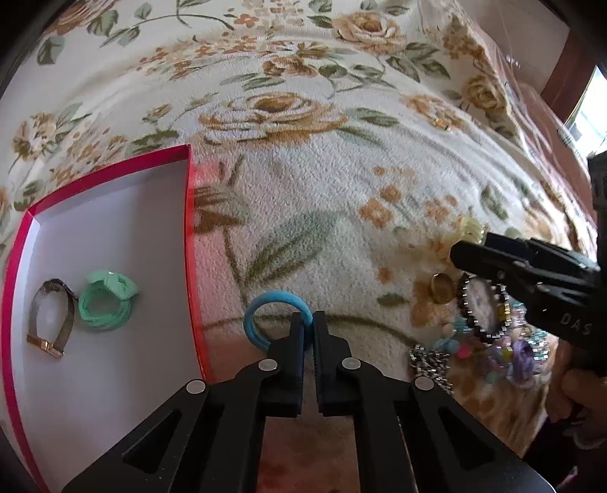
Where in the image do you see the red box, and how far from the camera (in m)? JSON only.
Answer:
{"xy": [187, 212], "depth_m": 0.122}

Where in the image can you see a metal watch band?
[51,319]

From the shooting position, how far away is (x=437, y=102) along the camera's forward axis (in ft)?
0.866

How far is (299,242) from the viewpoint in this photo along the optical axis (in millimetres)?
132

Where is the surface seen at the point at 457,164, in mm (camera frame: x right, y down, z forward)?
(145, -93, 181)

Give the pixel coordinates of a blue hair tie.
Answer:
(264, 299)

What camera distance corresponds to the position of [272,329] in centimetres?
11.1

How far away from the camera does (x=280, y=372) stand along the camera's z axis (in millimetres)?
73

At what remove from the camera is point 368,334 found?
0.369 feet

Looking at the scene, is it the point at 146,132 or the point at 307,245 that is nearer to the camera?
the point at 307,245

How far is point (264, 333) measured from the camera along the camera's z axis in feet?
0.361

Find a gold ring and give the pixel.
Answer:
(439, 288)

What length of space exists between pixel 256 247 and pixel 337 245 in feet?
0.150

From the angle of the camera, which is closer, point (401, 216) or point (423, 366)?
point (423, 366)

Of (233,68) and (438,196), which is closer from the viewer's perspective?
(438,196)

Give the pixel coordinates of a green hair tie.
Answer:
(106, 303)

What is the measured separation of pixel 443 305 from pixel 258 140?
0.576 ft

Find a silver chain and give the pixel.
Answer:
(429,360)

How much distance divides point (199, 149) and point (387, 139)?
0.525 feet

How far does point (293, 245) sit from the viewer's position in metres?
0.131

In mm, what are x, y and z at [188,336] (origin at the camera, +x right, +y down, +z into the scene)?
(-59, 38, 101)

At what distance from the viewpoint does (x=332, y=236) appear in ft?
0.443

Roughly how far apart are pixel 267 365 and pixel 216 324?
0.048m
